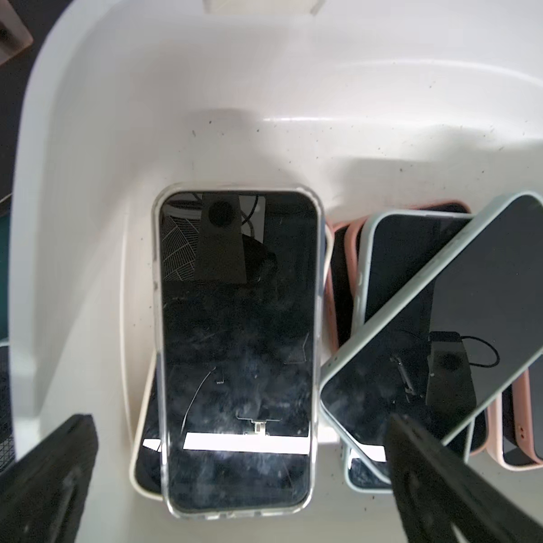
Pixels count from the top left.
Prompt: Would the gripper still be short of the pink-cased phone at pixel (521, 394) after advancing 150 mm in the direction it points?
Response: nope

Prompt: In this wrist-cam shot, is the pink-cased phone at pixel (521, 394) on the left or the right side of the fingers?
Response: right

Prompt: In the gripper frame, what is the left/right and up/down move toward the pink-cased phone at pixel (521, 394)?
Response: right 165 mm; down 58 mm

